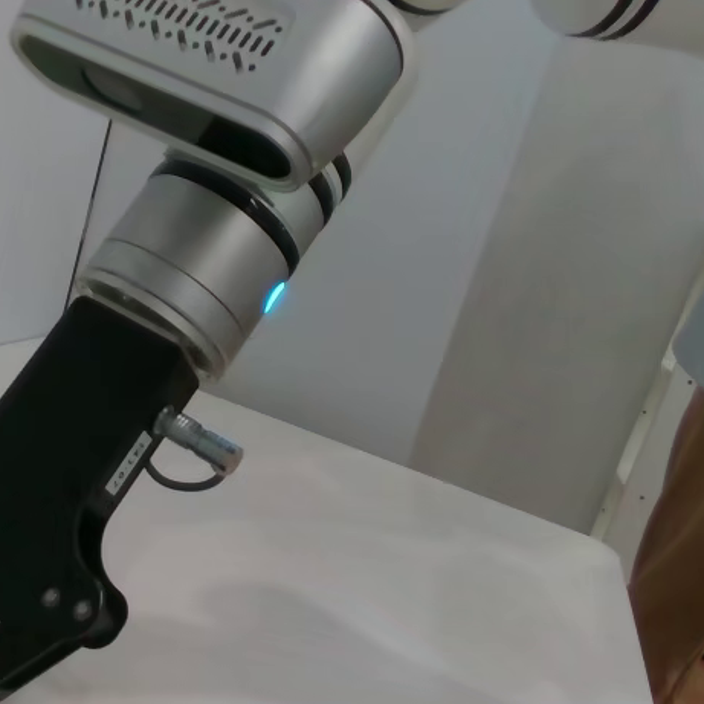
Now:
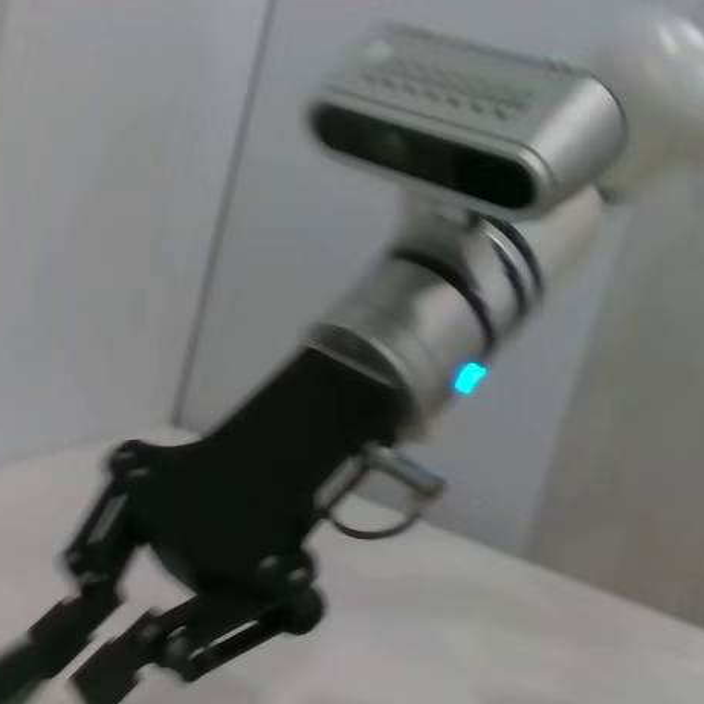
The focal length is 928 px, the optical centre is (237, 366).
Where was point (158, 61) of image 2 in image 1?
out of view
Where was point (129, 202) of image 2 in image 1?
[23, 111]
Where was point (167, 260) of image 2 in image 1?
[67, 176]
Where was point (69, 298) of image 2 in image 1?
out of view
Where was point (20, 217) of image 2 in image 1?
out of view
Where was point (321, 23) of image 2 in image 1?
out of view
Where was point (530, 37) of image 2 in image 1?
out of view
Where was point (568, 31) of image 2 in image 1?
out of view
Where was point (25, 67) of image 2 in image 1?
out of view
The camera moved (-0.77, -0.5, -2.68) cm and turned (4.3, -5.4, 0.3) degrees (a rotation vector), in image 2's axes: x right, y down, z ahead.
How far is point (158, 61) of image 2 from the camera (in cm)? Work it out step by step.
Match in image 1: out of view, so can't triangulate
Depth by eye: about 81.9 cm
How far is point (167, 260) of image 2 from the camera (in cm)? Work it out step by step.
Match in image 1: (67, 176)
Lens distortion: small
With the camera's turn undone = (67, 176) rotated by (-4.3, 5.4, -0.3) degrees = (157, 250)
Shift in x = 157 - 167 = -10 px
Pixels from centre = 157 - 237 = -80 px
Depth = (focal length * move right - pixels from centre * move ahead) / shift = (928 * (-0.77) - (-80) * (-2.68)) / (-10) = (-714.56 - 214.4) / (-10) = -928.96 / (-10) = 92.9 cm
